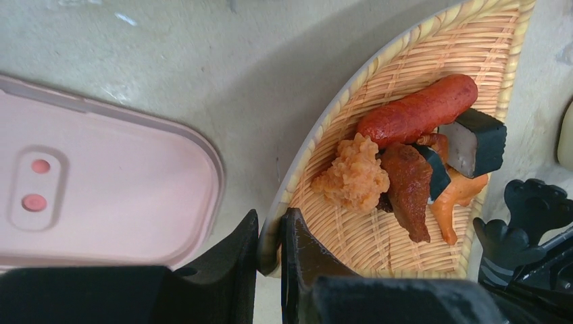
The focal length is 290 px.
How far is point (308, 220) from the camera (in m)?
0.18
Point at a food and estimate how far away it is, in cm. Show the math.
Location: (353, 182)
Edges: (336, 205), (377, 147)
Apparent span = sqrt((377 - 336)^2 + (205 - 147)^2) = 71 px
Actual span ≈ 4.0 cm
Depth = focal length * actual span / apparent span = 290 * 4.0 / 71 = 16.3 cm
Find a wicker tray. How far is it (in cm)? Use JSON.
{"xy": [466, 42], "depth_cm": 19.4}
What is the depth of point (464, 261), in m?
0.26
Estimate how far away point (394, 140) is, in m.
0.17
